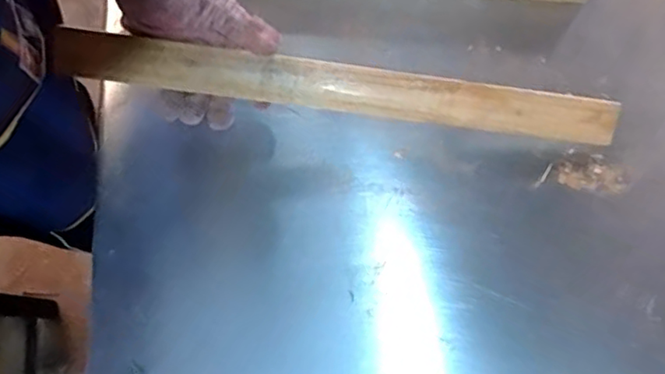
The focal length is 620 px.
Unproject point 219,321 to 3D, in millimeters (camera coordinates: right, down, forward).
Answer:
(-99, 117, 537)

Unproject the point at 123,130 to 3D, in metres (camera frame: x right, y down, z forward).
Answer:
(-0.189, -0.051, 0.556)

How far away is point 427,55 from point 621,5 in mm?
195

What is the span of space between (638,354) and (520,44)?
304mm

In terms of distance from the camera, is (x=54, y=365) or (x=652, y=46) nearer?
(x=652, y=46)

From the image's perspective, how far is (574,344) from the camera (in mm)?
538

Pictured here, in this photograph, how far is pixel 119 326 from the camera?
1.729ft

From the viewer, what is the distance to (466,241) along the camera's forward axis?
0.559 meters

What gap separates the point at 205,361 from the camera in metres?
0.529

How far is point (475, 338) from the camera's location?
541 millimetres

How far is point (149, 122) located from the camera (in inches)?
22.01

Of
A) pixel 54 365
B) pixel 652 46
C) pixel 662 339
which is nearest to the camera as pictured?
pixel 662 339

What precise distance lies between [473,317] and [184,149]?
0.300 metres

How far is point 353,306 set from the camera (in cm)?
54.2

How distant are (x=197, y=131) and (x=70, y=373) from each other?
82.2 centimetres

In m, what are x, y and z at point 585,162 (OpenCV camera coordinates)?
(0.236, -0.023, 0.576)

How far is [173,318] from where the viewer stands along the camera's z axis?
534 mm

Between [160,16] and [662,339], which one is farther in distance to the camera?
[662,339]

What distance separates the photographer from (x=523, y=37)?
0.603m

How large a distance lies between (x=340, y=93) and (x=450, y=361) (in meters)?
0.252

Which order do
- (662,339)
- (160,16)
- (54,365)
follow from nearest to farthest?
(160,16)
(662,339)
(54,365)

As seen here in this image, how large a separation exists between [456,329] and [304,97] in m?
0.243

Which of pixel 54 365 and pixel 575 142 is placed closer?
pixel 575 142
